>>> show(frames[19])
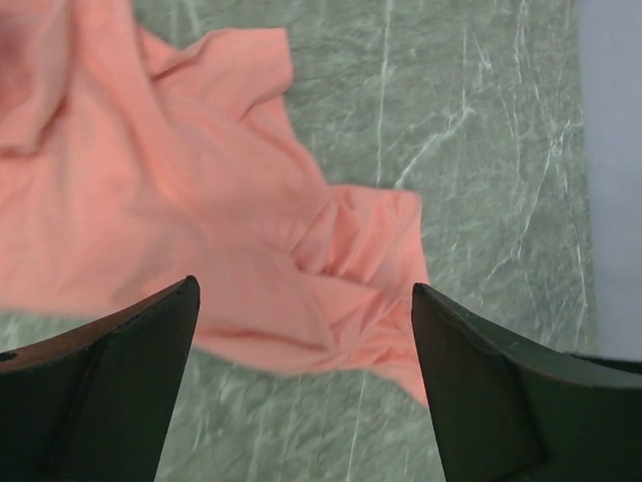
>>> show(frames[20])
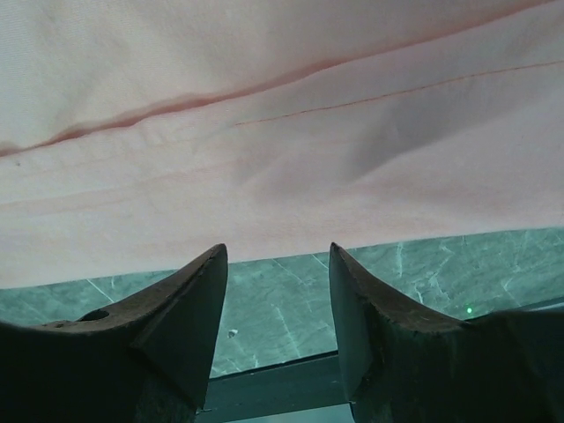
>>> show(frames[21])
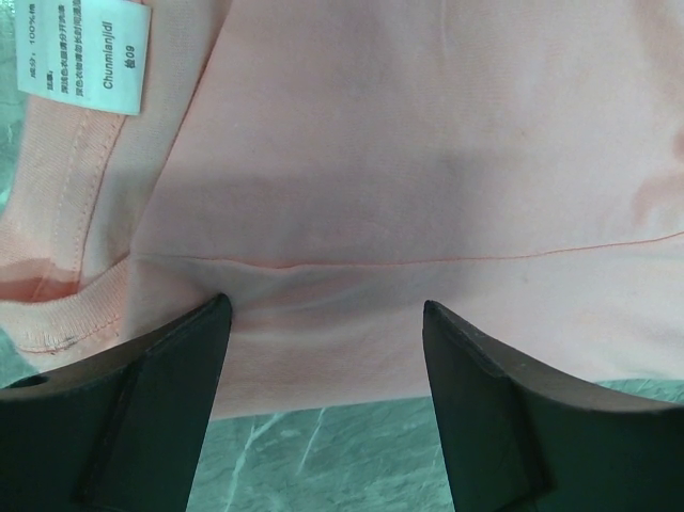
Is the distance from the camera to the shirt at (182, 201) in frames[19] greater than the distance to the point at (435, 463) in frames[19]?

no

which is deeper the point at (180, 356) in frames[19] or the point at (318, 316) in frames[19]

the point at (318, 316) in frames[19]

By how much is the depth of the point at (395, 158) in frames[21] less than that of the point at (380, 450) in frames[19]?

25.9cm

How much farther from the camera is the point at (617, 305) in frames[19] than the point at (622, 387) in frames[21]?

35.9cm

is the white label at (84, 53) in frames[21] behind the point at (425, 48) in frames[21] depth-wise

no

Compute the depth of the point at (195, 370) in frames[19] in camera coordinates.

about 31.3cm

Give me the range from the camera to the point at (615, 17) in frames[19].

about 55.0cm

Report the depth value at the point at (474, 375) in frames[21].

about 9.1cm

